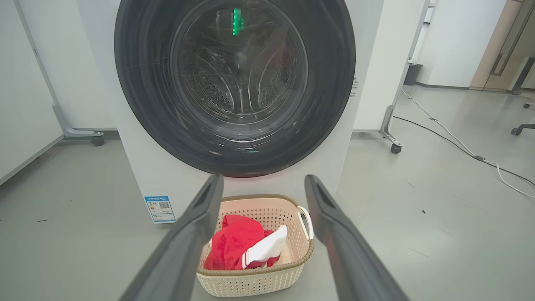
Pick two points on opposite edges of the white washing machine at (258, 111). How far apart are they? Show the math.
Real size ≈ 54.6 cm
Edges: (110, 111), (355, 111)
Size in the image = 355 − 110 = 245 px
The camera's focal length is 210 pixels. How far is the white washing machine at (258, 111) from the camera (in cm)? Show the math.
Distance = focal length × real size / size in the image = 210 × 54.6 / 245 = 46.8 cm
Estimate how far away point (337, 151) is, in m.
0.540
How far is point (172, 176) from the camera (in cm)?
52.3
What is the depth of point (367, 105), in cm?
111.3
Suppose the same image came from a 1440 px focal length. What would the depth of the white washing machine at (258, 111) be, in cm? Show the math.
Distance = focal length × real size / size in the image = 1440 × 54.6 / 245 = 320.9 cm
